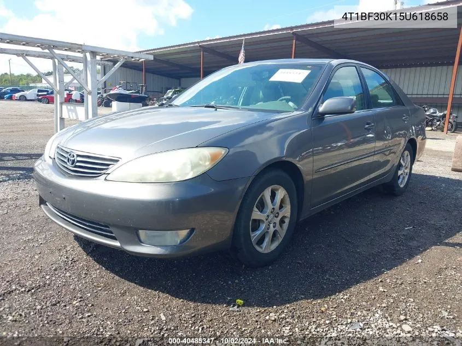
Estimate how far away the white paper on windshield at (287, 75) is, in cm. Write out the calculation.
Opposite edges: (269, 80), (311, 71)
Real size ≈ 39.6 cm
Apparent size = √((311 − 269)² + (80 − 71)²) = 43 px
Focal length ≈ 360 px
Distance from the camera = focal length × real size ÷ apparent size = 360 × 39.6 ÷ 43 = 331.5 cm
